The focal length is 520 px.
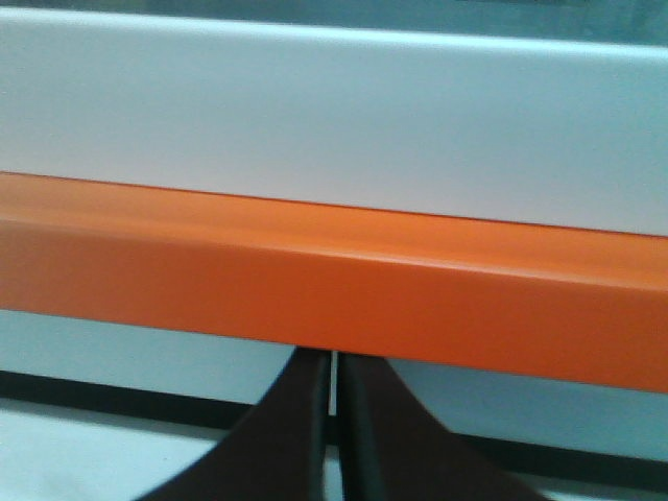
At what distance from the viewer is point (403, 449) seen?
71 millimetres

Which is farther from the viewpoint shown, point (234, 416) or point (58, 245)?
point (234, 416)

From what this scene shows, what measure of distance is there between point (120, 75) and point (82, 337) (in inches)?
3.12

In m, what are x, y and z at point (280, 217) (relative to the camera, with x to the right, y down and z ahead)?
(-0.012, -0.003, 0.104)

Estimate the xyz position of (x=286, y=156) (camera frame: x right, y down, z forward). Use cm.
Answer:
(-1.1, -1.6, 10.8)

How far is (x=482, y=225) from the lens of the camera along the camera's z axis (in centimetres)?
10.5

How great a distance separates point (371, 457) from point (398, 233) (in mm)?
44

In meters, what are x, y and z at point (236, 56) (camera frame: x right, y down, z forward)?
(-0.020, -0.035, 0.101)

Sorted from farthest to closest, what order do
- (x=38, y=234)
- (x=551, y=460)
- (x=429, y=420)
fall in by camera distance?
1. (x=551, y=460)
2. (x=38, y=234)
3. (x=429, y=420)

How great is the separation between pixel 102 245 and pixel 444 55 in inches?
2.90

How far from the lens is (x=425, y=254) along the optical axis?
0.096m

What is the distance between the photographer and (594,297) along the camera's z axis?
0.092 metres

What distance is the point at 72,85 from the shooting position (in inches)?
4.29

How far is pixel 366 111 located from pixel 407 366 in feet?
0.224

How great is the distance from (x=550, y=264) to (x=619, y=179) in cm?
2.3

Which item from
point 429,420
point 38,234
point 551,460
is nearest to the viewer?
point 429,420

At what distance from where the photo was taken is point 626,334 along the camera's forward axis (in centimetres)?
9.3

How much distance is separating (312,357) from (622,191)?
0.068 meters

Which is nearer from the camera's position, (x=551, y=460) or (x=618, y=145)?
(x=618, y=145)

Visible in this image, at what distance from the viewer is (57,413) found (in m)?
0.161

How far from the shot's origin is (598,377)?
0.096 meters

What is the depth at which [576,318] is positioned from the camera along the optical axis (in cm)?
9.3
